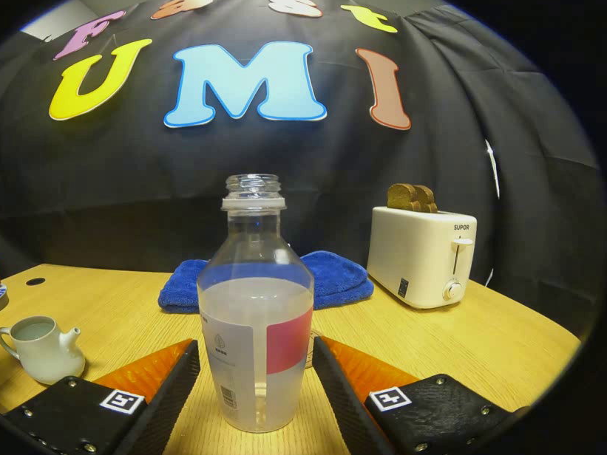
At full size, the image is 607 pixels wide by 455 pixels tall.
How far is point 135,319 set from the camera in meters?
0.246

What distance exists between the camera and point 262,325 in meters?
0.090

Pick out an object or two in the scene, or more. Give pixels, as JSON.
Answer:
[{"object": "light wooden worktop", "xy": [445, 338]}, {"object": "white ceramic teapot", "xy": [40, 346]}, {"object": "labelled water bottle", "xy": [256, 316]}]

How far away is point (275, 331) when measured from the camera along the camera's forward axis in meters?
0.093

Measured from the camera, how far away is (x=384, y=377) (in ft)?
0.283

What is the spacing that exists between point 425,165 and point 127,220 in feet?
2.588

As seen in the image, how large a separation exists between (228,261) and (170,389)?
76mm

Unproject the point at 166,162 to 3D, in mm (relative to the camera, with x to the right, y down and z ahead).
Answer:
(-283, -164, 420)

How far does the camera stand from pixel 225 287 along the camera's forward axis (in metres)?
0.094

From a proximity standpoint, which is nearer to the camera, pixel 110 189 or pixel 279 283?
pixel 279 283

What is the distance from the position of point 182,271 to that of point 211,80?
1.614 ft

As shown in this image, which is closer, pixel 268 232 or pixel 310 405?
pixel 268 232

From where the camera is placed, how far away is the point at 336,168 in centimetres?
51.4

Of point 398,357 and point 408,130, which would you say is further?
point 408,130

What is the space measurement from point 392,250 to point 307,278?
1.091 feet

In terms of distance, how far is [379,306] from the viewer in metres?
0.354

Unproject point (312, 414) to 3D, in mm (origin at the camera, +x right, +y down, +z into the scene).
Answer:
(19, 172, 133)

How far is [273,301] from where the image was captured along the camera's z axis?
0.308 ft
